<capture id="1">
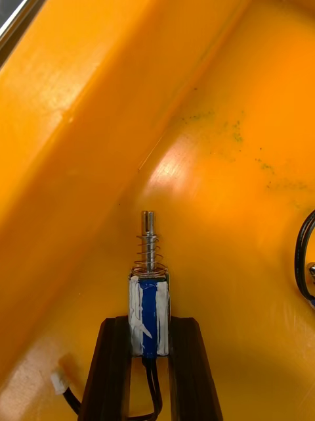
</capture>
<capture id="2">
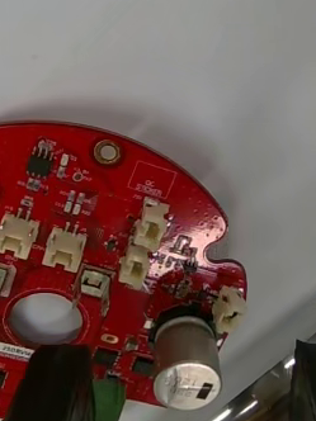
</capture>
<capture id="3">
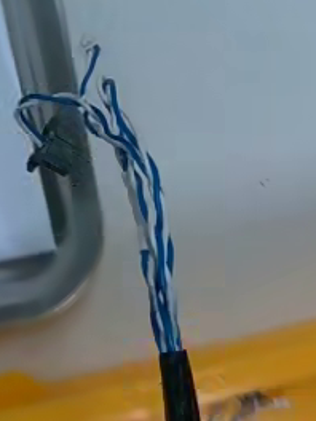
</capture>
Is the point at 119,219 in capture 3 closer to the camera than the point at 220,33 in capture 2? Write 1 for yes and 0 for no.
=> 0
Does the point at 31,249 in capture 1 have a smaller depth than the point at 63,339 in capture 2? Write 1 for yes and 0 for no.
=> 1
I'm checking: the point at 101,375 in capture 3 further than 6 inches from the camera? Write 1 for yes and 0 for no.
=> 1
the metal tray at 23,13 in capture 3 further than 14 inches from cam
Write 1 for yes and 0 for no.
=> 0
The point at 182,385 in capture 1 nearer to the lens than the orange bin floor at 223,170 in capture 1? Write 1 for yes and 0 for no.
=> 1
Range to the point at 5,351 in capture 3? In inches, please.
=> 12.0
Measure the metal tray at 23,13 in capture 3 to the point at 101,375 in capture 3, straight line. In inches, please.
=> 6.8
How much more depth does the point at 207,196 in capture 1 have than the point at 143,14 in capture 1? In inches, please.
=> 2.4
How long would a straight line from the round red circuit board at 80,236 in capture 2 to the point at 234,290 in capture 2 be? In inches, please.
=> 1.6
